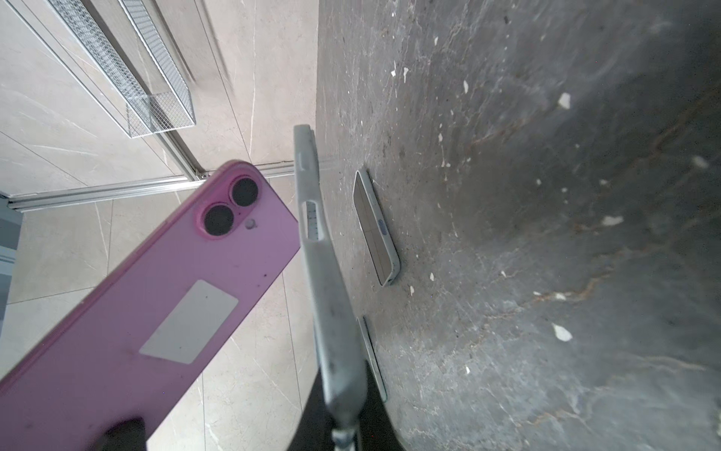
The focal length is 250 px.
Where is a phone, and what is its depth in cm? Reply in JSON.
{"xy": [113, 367], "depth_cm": 11.1}
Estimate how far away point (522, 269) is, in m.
0.134
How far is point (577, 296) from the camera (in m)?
0.110
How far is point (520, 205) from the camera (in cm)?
12.9
